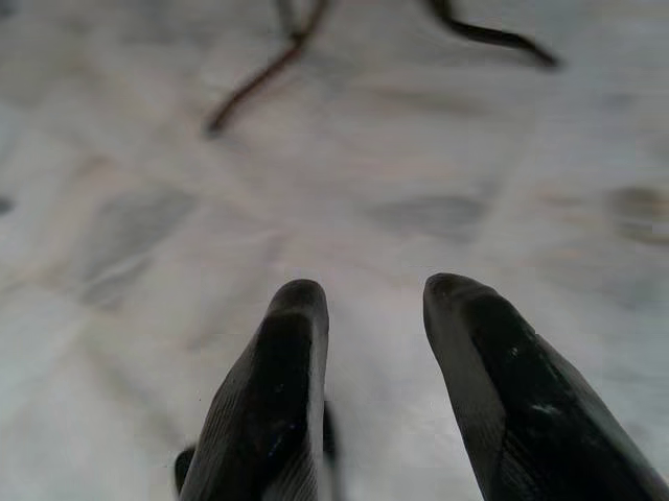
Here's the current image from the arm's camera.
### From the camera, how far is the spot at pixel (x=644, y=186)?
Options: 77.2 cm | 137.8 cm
77.2 cm

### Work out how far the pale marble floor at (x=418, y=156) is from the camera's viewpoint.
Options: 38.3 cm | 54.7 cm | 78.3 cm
78.3 cm

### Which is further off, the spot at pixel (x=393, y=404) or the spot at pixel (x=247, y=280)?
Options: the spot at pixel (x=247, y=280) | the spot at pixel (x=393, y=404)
the spot at pixel (x=247, y=280)

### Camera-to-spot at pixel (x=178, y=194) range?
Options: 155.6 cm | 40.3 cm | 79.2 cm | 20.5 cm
79.2 cm

